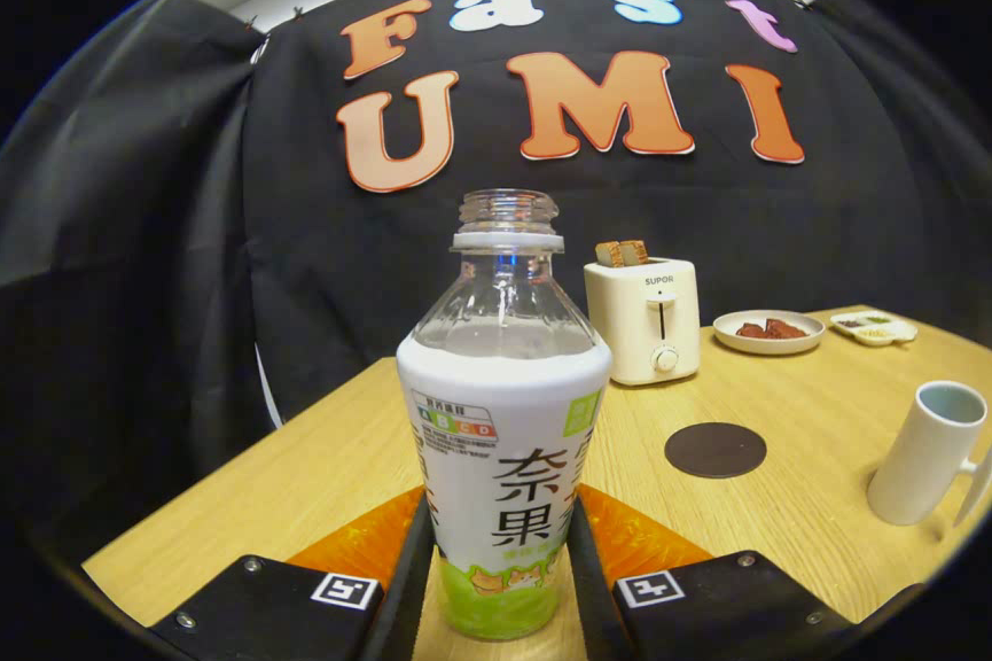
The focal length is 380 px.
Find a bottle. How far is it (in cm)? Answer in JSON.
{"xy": [505, 356], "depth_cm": 8.3}
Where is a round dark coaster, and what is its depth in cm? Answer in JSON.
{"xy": [713, 451], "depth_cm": 25.7}
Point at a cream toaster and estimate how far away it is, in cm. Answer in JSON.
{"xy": [642, 296], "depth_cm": 37.9}
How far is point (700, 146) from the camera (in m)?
0.58
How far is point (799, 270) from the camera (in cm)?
61.3
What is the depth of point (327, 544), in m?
0.09
